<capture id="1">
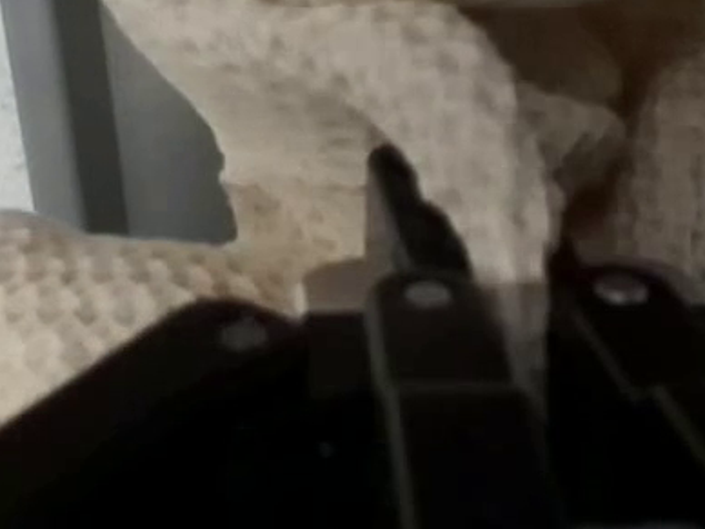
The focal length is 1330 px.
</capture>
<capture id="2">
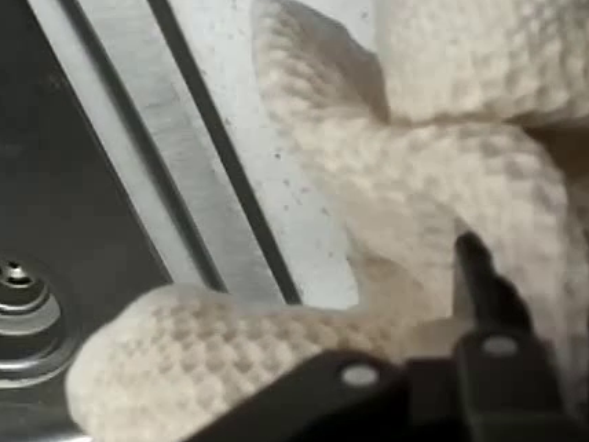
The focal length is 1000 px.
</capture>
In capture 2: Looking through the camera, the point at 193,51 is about 0.376m away.
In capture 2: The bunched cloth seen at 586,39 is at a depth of 0.154m.
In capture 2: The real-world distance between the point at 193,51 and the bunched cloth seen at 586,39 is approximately 0.239m.
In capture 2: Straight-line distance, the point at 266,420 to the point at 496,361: 0.029m.
